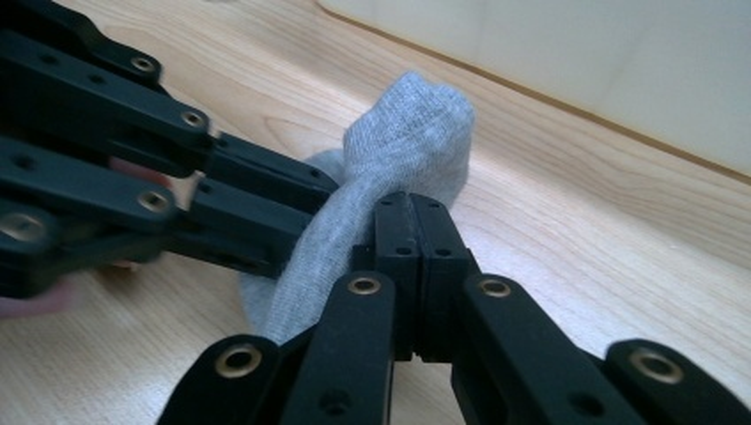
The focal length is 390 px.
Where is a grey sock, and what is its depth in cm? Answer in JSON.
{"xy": [408, 139], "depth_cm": 9.1}
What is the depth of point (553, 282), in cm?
13.4
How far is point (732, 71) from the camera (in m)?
0.123
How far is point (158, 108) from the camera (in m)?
0.096
